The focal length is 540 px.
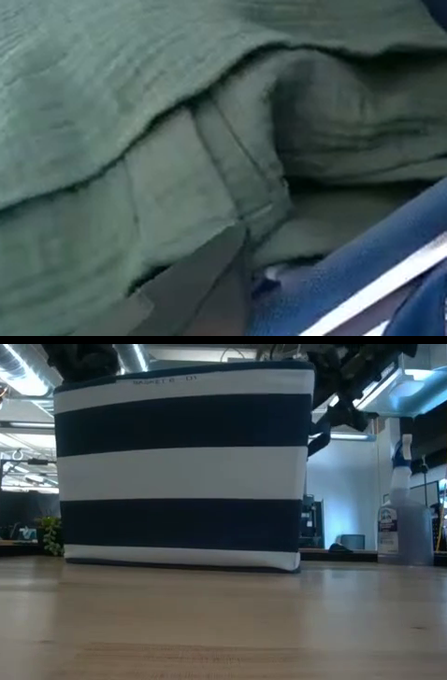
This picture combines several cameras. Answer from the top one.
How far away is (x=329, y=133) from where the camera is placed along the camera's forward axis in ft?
0.504

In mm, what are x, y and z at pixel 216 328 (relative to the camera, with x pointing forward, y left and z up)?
(76, 1, -22)

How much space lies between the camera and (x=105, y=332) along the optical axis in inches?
2.60

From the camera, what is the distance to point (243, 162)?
0.480 ft

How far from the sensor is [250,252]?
0.102 metres

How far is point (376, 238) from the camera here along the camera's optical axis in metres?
0.099

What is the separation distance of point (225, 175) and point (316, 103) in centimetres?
3.4

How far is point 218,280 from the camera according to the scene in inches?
3.09

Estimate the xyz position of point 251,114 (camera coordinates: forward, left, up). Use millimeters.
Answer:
(150, -8, 15)

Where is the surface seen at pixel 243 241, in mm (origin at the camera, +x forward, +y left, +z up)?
(94, -4, -13)

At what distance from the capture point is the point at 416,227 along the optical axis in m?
0.097

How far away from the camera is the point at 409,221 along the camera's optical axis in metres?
0.098

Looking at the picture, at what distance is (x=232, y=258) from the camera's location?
0.086 m
